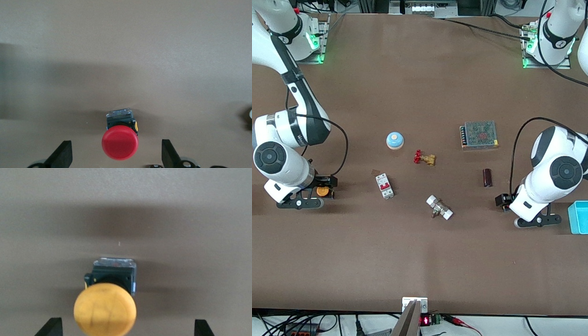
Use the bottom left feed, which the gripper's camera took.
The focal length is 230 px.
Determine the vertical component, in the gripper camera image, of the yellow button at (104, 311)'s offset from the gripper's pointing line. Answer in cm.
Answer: Go 2.2 cm up.
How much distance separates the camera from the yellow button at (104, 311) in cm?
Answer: It's roughly 13.6 cm from the lens.
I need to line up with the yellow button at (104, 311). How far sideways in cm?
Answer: Roughly 1.4 cm left for the yellow button at (104, 311).
